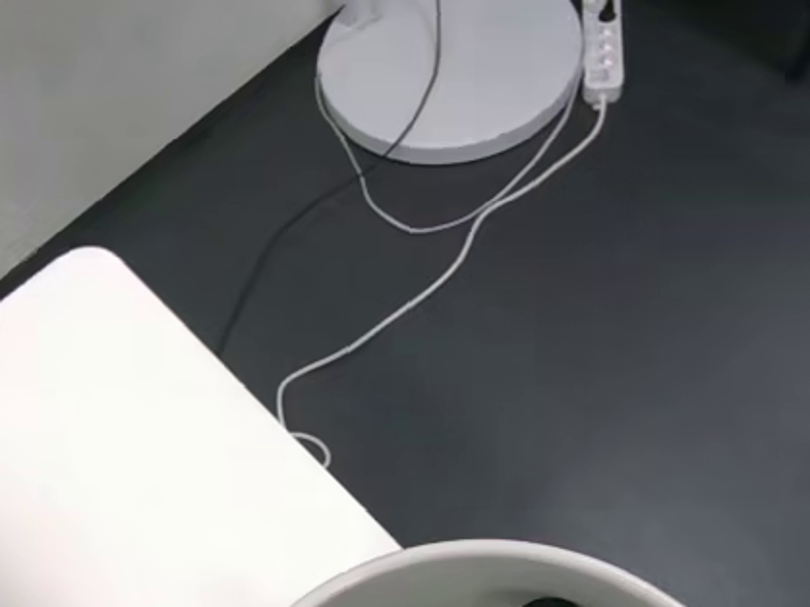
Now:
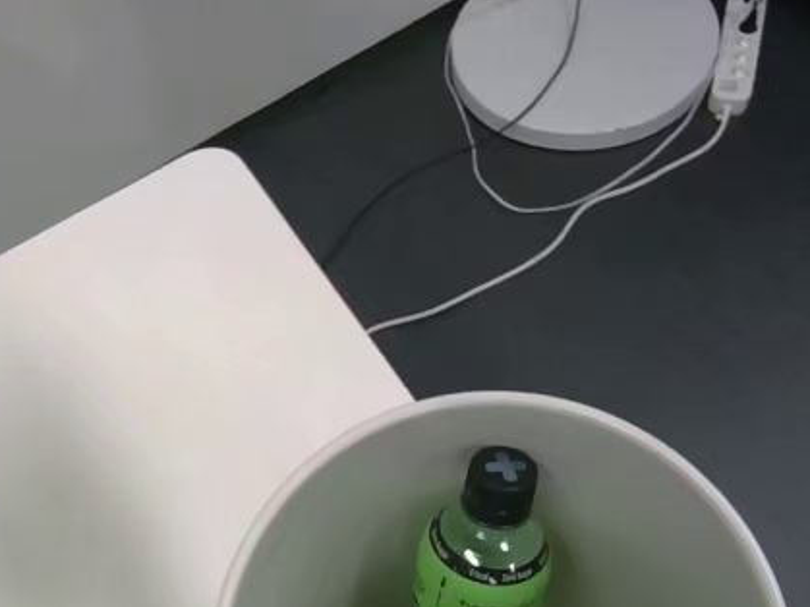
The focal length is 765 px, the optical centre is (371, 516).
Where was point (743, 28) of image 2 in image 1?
[602, 17]
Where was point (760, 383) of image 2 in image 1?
[686, 366]
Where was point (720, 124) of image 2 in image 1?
[598, 114]
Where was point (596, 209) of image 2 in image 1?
[493, 217]
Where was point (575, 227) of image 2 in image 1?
[475, 239]
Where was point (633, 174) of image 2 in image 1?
[523, 177]
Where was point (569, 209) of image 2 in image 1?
[467, 222]
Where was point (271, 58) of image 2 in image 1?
[139, 117]
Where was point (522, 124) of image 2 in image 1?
[405, 144]
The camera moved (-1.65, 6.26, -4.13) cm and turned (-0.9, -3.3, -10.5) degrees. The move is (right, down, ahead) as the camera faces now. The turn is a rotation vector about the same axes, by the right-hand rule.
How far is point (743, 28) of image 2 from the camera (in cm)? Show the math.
Same point in image 1: (602, 17)
Lens distortion: too large to triangulate
Depth ≈ 164.2 cm
